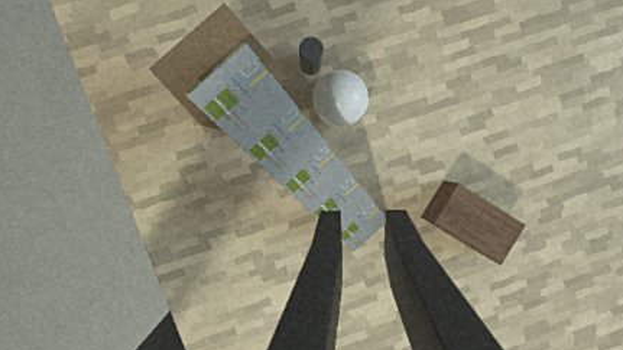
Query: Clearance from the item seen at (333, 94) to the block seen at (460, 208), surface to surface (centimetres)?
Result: 12
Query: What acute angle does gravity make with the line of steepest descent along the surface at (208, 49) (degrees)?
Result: 90
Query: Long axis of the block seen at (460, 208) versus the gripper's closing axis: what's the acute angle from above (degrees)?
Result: 32
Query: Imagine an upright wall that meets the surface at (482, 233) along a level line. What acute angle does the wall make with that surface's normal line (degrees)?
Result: 0
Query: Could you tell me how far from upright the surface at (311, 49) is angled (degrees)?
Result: 89
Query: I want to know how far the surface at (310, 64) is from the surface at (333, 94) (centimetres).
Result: 4
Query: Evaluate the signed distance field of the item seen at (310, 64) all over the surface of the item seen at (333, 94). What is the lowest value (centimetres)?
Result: 1
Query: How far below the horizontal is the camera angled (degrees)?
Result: 87
